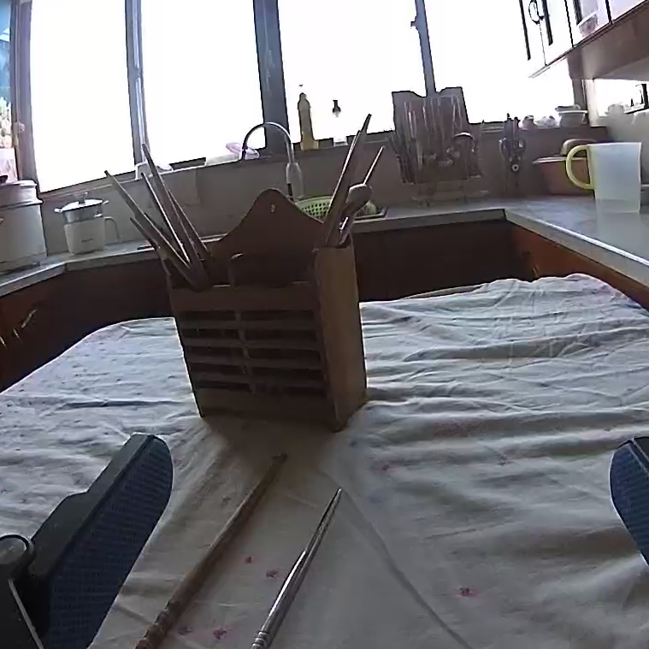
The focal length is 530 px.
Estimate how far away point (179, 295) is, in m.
0.390
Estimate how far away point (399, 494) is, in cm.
27.9
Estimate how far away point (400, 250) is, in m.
1.391
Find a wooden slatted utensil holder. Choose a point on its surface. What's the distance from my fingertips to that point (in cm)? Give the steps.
Where the fingertips would meet: at (391, 428), depth ≈ 12.9 cm
Wooden slatted utensil holder: at (274, 340), depth ≈ 36.8 cm
Ahead = object depth - fingertip depth = 36.8 - 12.9 = 23.9 cm
Right of the fingertips ≈ -8.1 cm
Down from the fingertips ≈ 0.4 cm
Total distance = √(ahead² + right² + down²) = √(23.9² + (-8.1)² + 0.4²) = 25.2 cm
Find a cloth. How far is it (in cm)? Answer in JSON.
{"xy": [479, 641], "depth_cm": 16.8}
